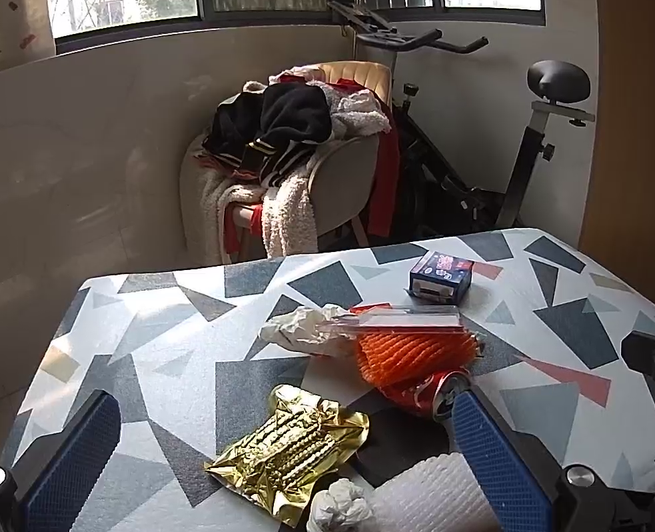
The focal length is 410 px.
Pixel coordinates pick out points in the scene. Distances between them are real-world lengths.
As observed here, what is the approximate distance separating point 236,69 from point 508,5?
110.5 cm

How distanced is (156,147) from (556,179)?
4.514ft

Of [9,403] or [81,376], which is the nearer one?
[81,376]

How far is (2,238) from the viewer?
933mm

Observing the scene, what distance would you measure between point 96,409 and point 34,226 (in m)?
1.231

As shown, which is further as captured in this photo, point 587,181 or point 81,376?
point 587,181

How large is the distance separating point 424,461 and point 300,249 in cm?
74.4

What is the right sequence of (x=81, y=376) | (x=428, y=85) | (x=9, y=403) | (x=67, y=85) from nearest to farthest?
(x=81, y=376) → (x=67, y=85) → (x=9, y=403) → (x=428, y=85)

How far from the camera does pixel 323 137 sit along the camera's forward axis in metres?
0.988

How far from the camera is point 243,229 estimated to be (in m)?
1.163

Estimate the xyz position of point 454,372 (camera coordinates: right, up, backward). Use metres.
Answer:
(0.122, -0.099, -0.367)

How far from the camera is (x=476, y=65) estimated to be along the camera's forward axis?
1.347 metres

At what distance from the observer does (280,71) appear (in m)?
1.465

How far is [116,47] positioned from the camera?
1.002m

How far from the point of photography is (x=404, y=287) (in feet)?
2.088

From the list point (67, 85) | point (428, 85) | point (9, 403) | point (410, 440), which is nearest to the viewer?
point (410, 440)

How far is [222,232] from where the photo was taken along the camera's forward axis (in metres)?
1.202

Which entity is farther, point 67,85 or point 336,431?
point 67,85

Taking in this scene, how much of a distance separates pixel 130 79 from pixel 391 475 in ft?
4.131

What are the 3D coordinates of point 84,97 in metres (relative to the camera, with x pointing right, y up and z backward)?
(-0.707, 0.510, -0.988)

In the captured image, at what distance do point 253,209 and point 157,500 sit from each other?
2.901 ft

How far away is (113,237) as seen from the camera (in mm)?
1217

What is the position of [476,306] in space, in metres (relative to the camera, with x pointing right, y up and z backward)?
(0.221, -0.058, -0.579)
